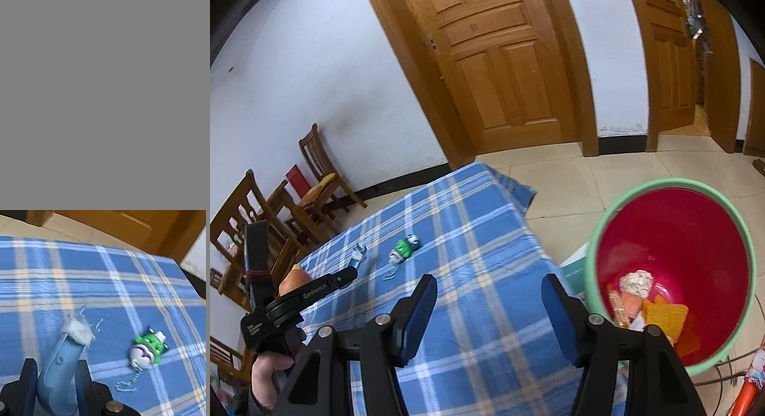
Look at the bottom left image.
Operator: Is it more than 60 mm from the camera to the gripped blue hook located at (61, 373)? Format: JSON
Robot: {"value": true}
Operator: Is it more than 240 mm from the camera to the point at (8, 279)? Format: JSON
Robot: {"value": false}
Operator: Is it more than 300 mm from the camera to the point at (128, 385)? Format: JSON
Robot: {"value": false}
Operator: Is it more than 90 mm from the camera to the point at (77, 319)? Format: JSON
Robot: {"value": true}
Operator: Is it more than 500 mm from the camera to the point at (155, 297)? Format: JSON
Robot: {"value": false}
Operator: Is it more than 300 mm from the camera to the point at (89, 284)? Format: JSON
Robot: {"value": false}
